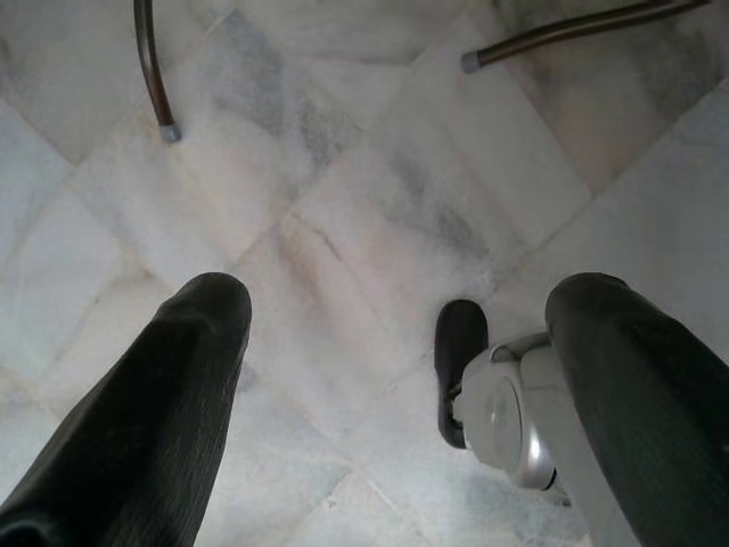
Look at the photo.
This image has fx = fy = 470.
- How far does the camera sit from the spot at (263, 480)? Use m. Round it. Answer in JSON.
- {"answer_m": 0.62}
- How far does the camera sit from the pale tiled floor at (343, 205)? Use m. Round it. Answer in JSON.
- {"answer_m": 0.62}
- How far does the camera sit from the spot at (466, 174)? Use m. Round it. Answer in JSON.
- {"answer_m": 0.62}
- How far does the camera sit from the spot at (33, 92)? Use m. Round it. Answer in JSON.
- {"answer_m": 0.65}
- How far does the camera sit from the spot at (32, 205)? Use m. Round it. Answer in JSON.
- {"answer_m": 0.65}
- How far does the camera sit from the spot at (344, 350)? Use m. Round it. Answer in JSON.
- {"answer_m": 0.62}
